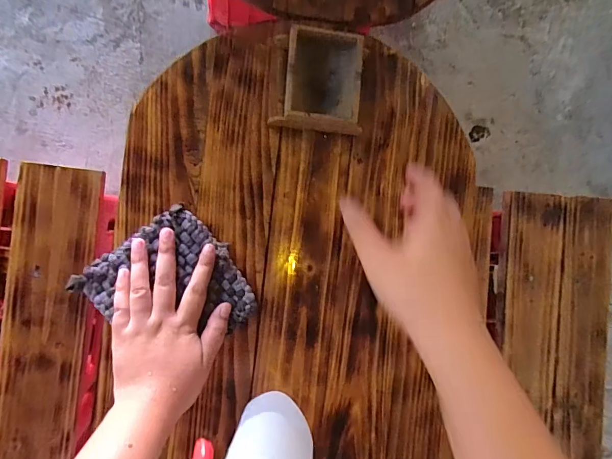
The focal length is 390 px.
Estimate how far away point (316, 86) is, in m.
0.37
